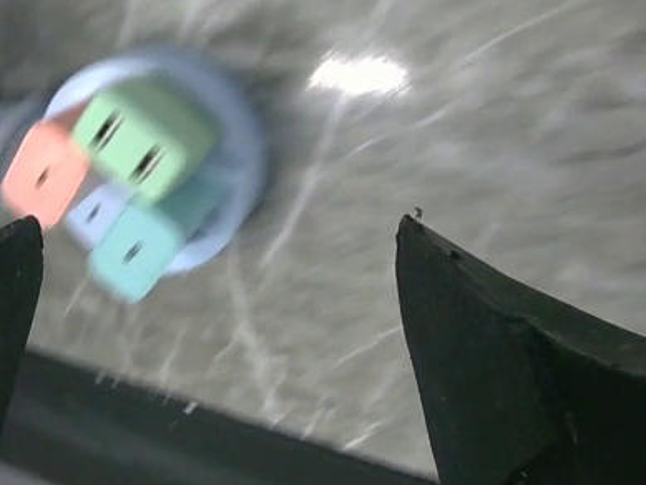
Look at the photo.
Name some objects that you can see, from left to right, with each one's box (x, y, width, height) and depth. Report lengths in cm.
- orange block: [0, 105, 90, 124], 25.1 cm
- blue plate: [45, 45, 224, 231], 27.4 cm
- green block: [73, 76, 146, 127], 22.1 cm
- blue block: [90, 171, 136, 131], 25.0 cm

